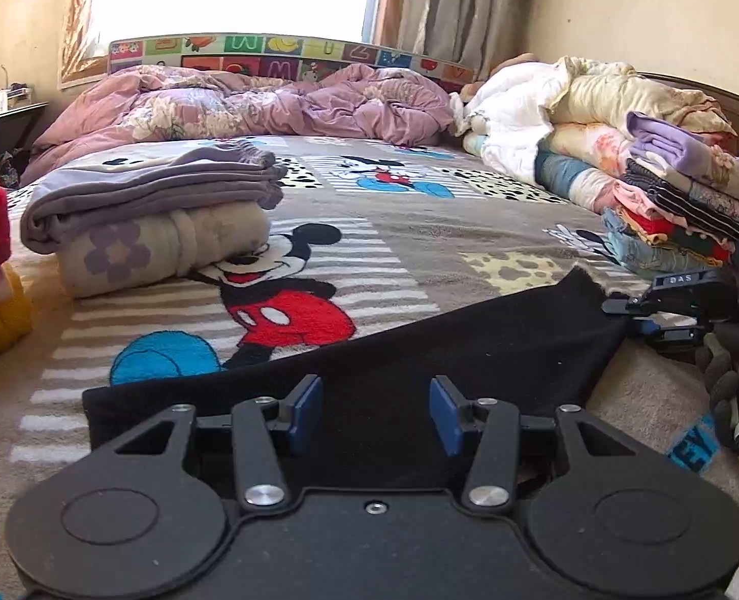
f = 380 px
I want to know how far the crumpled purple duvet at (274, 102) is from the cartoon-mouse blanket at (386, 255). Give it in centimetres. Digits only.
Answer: 109.2
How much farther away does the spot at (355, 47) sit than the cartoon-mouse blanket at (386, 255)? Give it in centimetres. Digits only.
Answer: 104.6
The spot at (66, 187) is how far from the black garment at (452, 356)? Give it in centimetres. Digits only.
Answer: 32.0
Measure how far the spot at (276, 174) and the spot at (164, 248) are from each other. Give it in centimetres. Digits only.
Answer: 16.3
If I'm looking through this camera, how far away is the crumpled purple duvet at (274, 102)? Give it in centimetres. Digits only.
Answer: 120.1
